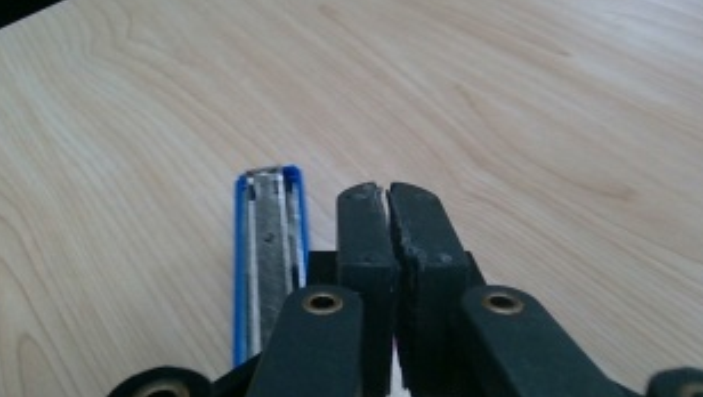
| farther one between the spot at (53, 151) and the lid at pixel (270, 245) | The spot at (53, 151). |
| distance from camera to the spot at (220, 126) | 258mm. |
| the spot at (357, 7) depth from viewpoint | 312mm. |
